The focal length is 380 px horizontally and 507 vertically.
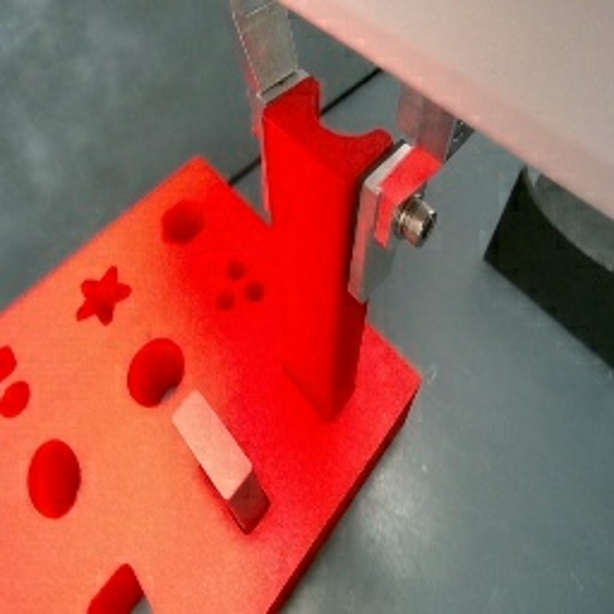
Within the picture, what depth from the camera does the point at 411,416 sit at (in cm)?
27.2

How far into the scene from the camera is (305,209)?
13.6 centimetres

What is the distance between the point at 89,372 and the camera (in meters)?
0.24

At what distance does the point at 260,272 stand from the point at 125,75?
184 mm

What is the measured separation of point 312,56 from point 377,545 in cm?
35.6

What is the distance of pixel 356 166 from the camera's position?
0.12 metres

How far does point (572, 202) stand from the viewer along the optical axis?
1.091 feet

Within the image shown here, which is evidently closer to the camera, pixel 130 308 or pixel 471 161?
pixel 130 308

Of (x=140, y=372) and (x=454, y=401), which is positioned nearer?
(x=140, y=372)

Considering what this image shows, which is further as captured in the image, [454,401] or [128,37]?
[128,37]

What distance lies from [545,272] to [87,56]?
388 millimetres

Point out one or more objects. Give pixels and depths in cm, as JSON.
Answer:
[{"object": "red board", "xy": [109, 396], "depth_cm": 23.2}]

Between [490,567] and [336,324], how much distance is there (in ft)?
0.56

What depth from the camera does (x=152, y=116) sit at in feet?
1.08

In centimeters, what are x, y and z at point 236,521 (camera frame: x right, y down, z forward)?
(-3.3, 8.3, 19.4)

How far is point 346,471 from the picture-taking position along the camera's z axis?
0.21 metres

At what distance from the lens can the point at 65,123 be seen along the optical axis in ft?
0.98

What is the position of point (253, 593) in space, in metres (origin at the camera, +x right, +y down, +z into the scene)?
(-0.023, 0.106, 0.186)
